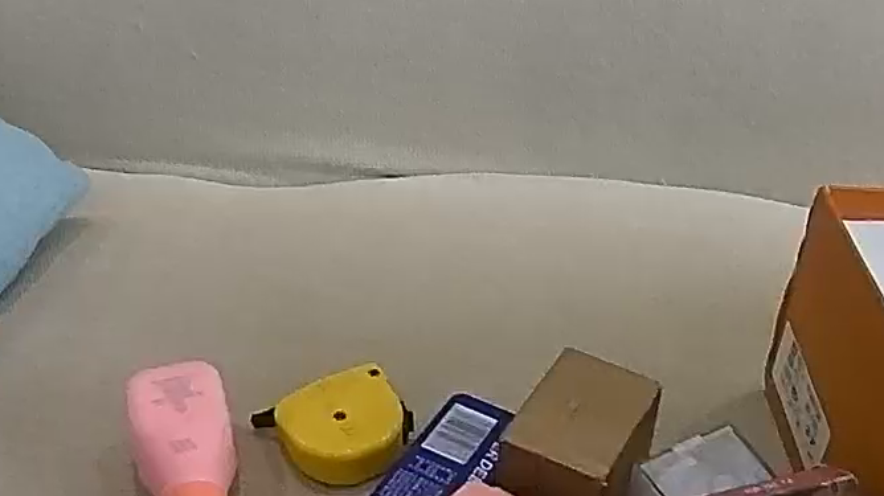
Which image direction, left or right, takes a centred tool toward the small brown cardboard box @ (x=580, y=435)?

Right.

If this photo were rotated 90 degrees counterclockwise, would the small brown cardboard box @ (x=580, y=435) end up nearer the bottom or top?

Top.

